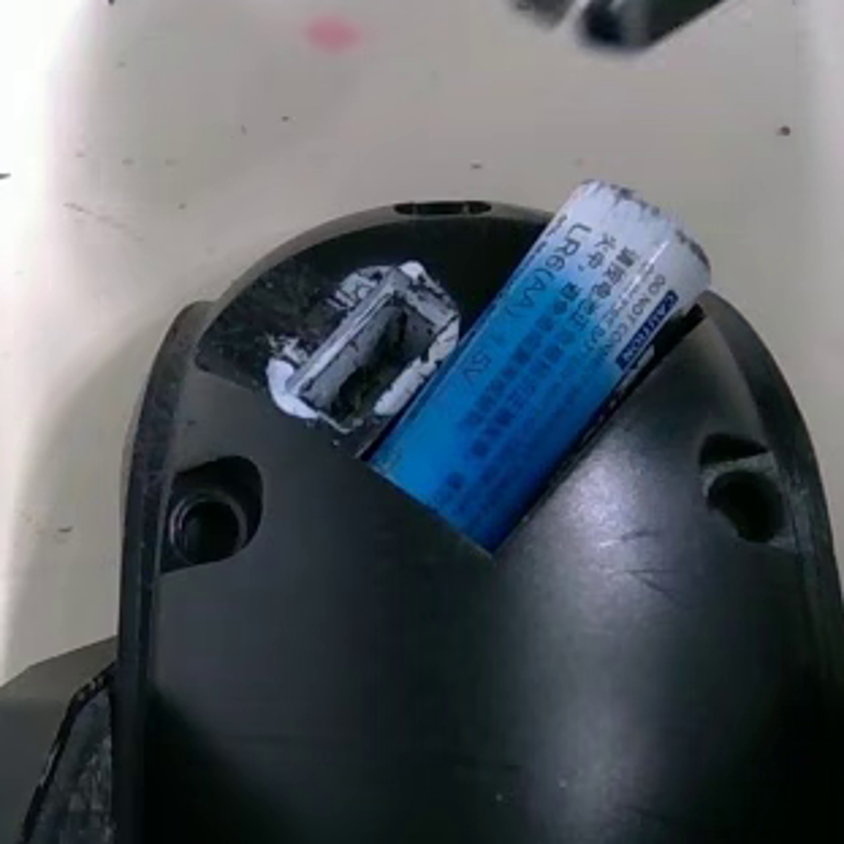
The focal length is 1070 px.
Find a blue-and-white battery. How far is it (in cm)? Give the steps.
Location: (617, 270)
Opposite edges: (484, 312), (602, 403)
Apparent size = √((602 - 484)² + (403 - 312)²) = 149 px
Actual size ≈ 1.2 cm
Distance = focal length × actual size / apparent size = 1070 × 1.2 / 149 = 8.6 cm
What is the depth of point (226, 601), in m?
0.08
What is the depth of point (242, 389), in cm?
8.6
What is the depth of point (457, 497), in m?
0.08
